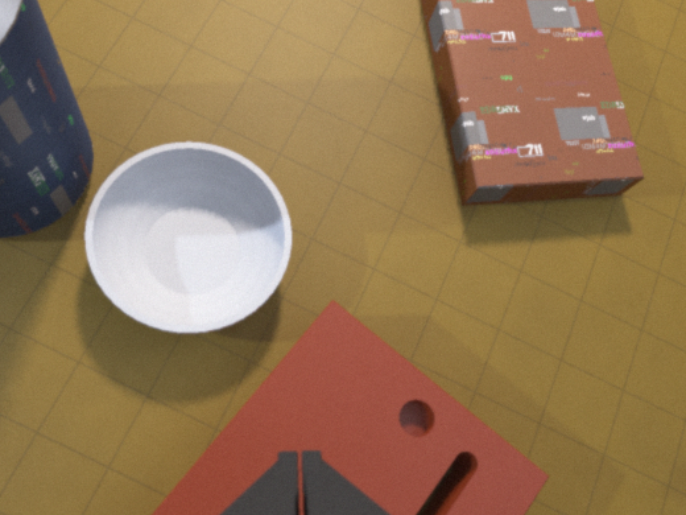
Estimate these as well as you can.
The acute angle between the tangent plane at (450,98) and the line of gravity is 0 degrees.
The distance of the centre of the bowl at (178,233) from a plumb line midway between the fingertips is 0.10m.
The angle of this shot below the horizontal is 68 degrees.
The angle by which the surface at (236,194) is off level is 36 degrees.
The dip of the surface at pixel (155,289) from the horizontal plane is 27 degrees.
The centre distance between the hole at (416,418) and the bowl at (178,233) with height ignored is 0.12m.
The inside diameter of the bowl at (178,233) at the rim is 0.08m.
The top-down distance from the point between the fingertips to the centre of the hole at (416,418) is 0.06m.
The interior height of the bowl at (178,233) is 0.02m.
